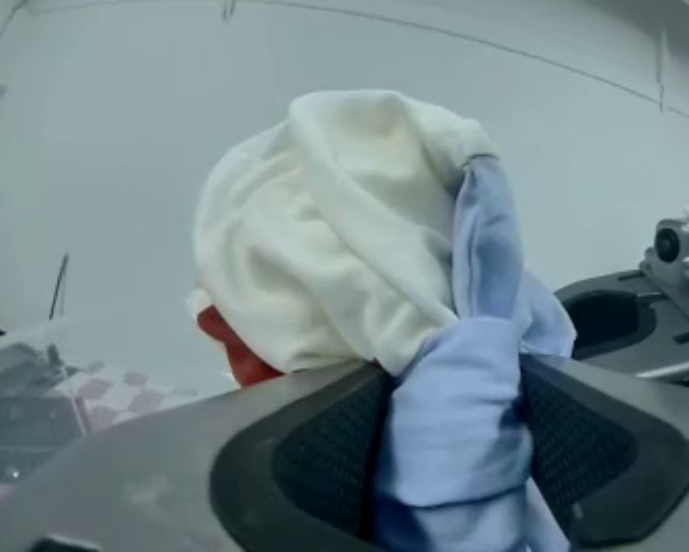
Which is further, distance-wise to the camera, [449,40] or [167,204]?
[167,204]

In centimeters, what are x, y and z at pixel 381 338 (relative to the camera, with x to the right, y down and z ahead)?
(1.1, 1.9, 9.5)

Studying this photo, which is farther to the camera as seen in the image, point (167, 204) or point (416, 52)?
point (167, 204)

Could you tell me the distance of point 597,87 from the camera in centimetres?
112.0

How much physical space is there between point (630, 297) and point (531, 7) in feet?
6.223

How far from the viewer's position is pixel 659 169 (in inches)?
46.46

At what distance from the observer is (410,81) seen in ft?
4.060

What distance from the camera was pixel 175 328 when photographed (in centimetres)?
161.4

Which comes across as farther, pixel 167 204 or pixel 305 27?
pixel 167 204

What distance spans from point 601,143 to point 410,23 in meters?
1.242

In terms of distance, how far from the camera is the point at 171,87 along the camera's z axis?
52.80 inches

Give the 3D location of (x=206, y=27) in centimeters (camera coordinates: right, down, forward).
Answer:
(-77.0, -114.2, 125.9)

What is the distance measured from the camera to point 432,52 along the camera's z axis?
1.192 m

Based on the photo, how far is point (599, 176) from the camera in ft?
4.071

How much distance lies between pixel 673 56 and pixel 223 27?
2.842 meters

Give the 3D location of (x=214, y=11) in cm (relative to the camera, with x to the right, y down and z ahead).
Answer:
(-74.7, -123.2, 123.6)

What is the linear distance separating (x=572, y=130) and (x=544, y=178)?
33.5 centimetres

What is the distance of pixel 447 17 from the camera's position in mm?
1136

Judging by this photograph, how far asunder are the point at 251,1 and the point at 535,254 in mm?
1940

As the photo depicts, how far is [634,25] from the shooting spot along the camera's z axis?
0.962 meters

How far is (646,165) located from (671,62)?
0.867 m
